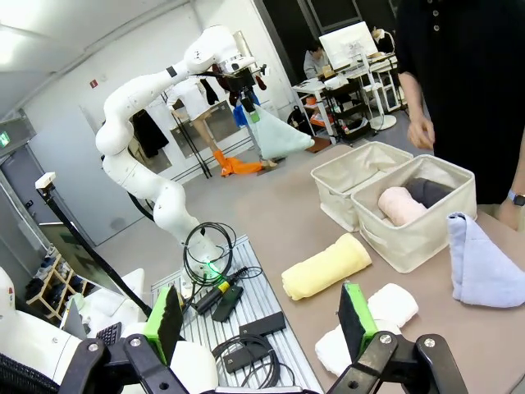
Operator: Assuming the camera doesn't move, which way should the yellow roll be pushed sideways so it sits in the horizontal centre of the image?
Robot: Left.
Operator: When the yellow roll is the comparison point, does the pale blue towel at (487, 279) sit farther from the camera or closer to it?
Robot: Closer.
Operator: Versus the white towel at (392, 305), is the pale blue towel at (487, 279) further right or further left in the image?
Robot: Right.
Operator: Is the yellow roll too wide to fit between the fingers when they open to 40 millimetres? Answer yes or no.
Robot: Yes.
